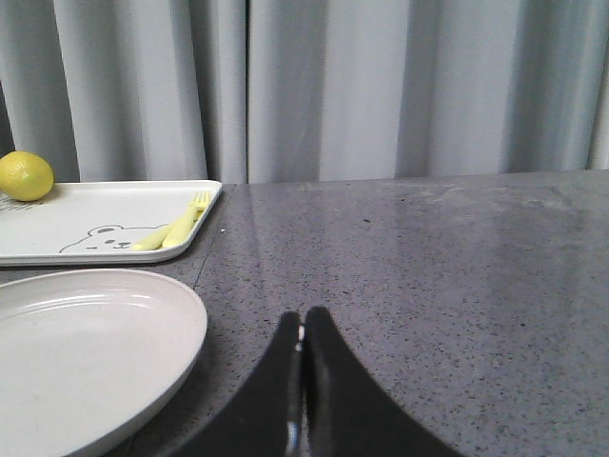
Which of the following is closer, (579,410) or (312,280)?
(579,410)

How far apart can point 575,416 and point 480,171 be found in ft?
1.807

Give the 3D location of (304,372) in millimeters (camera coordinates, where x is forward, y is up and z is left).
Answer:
(87, -29, -1)

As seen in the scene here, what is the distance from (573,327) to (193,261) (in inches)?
12.33

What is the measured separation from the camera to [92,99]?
680 mm

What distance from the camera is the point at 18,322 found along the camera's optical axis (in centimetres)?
33.7

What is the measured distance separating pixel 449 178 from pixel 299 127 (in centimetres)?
24.3

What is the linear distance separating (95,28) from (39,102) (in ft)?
0.476

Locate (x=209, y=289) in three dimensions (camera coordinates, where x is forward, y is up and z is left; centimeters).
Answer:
(38.8, -6.0, 7.6)

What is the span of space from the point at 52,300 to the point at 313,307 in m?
0.195

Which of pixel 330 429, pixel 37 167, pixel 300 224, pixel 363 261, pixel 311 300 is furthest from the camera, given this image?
pixel 37 167

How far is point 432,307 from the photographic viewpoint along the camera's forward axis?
1.148 ft

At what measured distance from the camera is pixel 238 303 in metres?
0.366

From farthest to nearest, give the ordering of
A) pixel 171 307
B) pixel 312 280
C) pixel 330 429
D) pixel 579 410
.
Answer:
pixel 312 280 → pixel 171 307 → pixel 579 410 → pixel 330 429

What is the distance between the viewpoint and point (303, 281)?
15.69 inches

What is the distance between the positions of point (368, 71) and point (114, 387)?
0.549 meters

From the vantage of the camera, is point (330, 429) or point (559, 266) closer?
point (330, 429)

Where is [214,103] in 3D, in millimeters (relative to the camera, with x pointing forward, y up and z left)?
(694, 168, 128)

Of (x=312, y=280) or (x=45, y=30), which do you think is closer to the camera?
(x=312, y=280)

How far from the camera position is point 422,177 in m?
0.731

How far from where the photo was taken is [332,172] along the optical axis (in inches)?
29.06

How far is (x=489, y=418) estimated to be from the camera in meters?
0.243

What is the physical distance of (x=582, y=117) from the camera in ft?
2.342
